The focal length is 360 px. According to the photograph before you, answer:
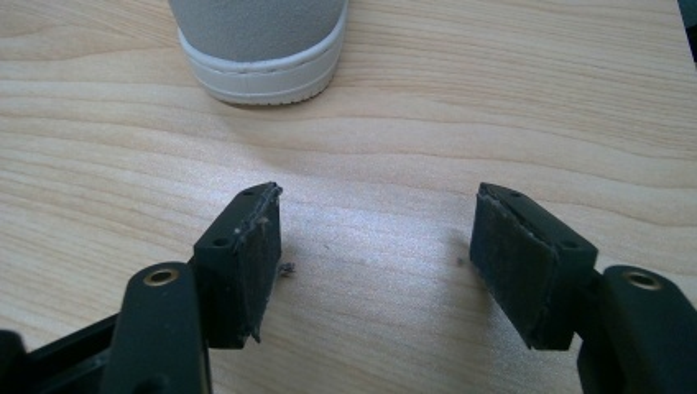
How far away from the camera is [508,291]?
0.08 meters

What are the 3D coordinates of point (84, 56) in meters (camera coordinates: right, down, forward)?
(-0.111, -0.059, 0.150)

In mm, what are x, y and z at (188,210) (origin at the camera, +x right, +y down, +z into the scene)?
(-51, 5, 114)

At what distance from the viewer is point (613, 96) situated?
0.14 meters

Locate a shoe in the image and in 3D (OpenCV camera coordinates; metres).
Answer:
(262, 43), at (-0.026, -0.047, 0.109)

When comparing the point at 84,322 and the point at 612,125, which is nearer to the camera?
the point at 84,322

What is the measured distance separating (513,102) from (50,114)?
176 mm

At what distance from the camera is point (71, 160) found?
0.405 ft

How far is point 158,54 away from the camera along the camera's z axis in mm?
150

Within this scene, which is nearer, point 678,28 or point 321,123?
point 321,123

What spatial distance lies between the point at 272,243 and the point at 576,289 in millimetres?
62

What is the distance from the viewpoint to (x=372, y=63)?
14.7cm

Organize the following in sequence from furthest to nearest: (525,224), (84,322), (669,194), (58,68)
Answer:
(58,68), (669,194), (84,322), (525,224)

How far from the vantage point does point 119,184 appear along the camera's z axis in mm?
118

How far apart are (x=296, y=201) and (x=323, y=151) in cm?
2.1

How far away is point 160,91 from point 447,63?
116 millimetres

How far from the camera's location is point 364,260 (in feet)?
0.35

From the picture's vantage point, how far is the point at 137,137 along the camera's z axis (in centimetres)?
12.8
